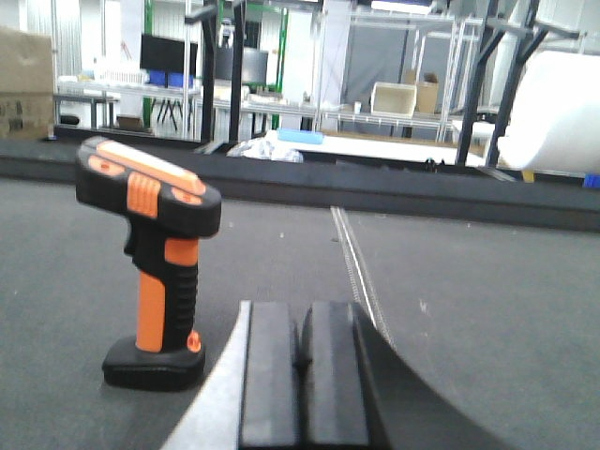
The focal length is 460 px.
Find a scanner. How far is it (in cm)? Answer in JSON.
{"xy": [155, 272], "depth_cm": 34.6}
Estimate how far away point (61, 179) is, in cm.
97.4
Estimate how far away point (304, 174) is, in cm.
96.0
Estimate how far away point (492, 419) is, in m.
0.377
